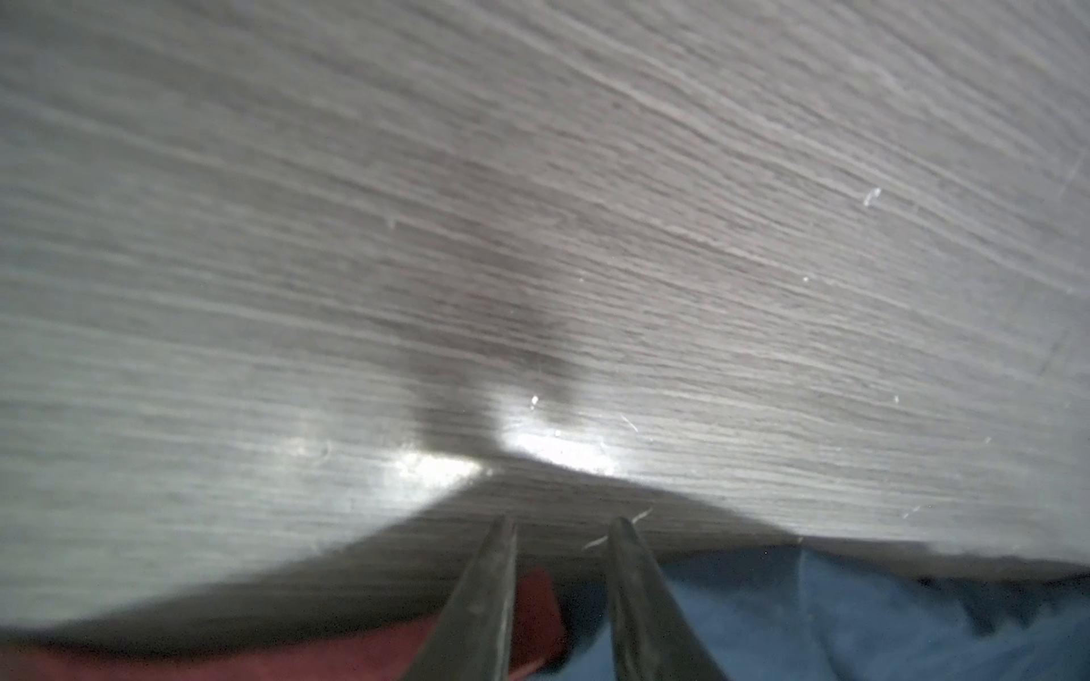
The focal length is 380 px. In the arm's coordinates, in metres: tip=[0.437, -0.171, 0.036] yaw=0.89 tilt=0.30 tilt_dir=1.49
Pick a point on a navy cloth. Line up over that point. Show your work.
Navy cloth: pixel (967, 634)
Going straight down, the gripper lands at: (534, 488)
Offset right in the picture ≈ 0.190 m
Offset up in the picture ≈ -0.096 m
Picture right, in the arm's axes = (cos(yaw), sin(yaw)) = (cos(0.89), sin(0.89)) = (0.629, 0.777)
Picture up, in the arm's axes = (-sin(yaw), cos(yaw)) = (-0.777, 0.629)
Move = offset right × picture right + offset up × picture up = 0.190 × (0.629, 0.777) + (-0.096) × (-0.777, 0.629) = (0.194, 0.087) m
Goal = tip + move = (0.437, -0.171) + (0.194, 0.087) = (0.631, -0.084) m
Distance to move = √(0.194² + 0.087²) = 0.213 m
Lined up before moving (within 0.02 m)? 0.213 ≥ 0.02, so no
